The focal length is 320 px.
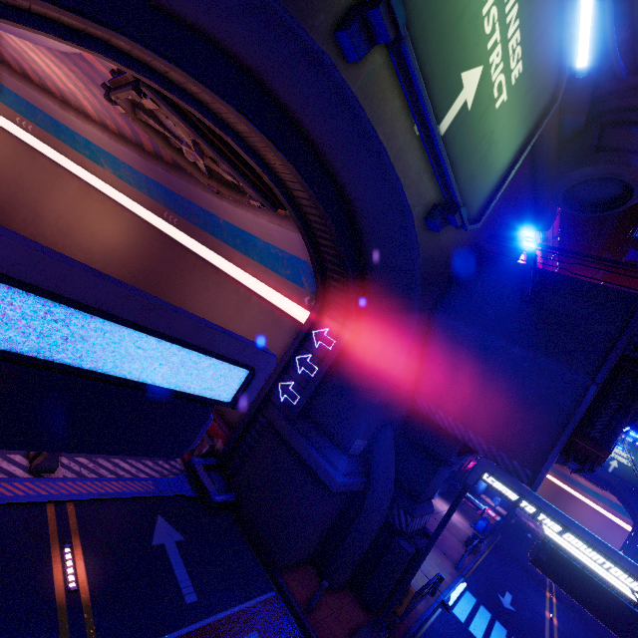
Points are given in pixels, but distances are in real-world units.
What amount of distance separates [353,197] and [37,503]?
1231cm

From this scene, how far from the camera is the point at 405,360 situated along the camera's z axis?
11859 mm

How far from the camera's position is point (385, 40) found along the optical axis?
5.13 meters

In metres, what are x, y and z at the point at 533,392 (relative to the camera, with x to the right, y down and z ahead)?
(6.60, 2.25, 9.80)

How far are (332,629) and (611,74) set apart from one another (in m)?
21.1

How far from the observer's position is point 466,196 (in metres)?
8.75

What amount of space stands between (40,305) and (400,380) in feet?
37.4

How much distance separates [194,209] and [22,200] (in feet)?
51.0

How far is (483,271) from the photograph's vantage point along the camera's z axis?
11.2 meters

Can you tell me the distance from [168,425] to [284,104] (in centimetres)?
743

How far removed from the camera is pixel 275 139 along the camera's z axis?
26.1ft

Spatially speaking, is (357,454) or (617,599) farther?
(357,454)

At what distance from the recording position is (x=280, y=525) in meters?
11.7

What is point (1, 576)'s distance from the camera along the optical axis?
22.2 ft

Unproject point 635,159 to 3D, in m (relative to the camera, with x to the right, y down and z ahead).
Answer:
(9.88, -4.96, 9.96)

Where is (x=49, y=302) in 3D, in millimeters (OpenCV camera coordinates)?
(-2135, -130, 2525)

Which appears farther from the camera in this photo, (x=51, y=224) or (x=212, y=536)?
(x=51, y=224)

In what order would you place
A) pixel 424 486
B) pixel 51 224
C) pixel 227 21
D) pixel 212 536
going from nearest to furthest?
1. pixel 227 21
2. pixel 212 536
3. pixel 424 486
4. pixel 51 224

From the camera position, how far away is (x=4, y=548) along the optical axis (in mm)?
7246

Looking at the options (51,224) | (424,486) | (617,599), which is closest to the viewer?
(617,599)

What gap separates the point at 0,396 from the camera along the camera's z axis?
2516 mm

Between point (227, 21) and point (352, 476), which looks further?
point (352, 476)

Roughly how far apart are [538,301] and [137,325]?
11.0 meters
